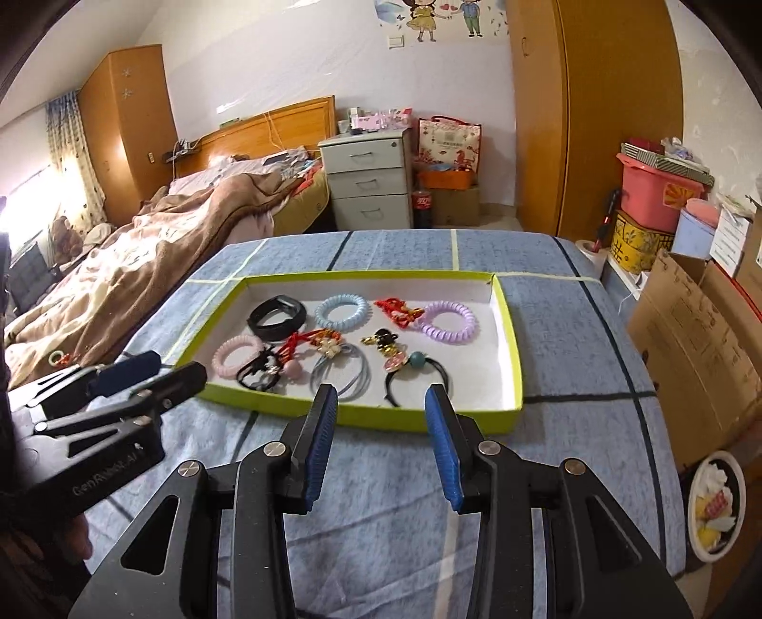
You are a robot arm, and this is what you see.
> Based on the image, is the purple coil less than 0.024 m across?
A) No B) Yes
A)
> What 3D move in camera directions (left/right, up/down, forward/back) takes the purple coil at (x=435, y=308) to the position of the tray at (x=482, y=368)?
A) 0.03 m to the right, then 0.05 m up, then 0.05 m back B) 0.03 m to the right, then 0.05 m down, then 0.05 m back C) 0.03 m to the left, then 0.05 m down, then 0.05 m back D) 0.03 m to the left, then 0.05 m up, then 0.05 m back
B)
